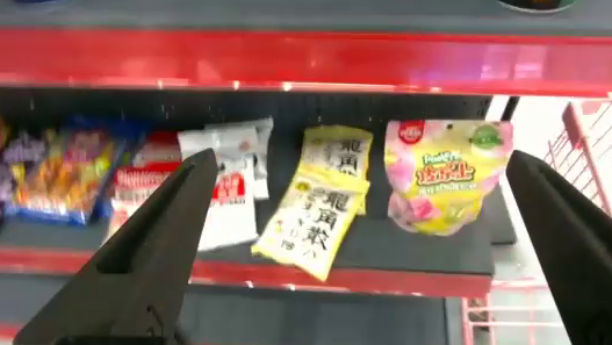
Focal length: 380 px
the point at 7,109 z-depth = 0.856 metres
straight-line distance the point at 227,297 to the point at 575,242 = 1.031 metres
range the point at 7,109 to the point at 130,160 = 0.337 metres
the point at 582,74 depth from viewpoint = 0.254 metres
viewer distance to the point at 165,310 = 0.087 metres
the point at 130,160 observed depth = 0.756 metres
